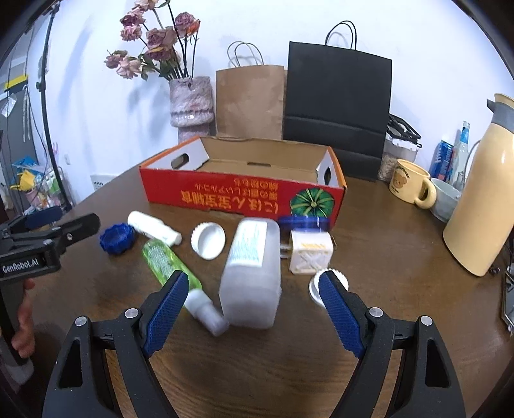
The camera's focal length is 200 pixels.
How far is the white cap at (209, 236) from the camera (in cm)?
22.7
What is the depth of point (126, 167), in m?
0.795
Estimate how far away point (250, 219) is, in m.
0.184
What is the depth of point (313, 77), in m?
0.350
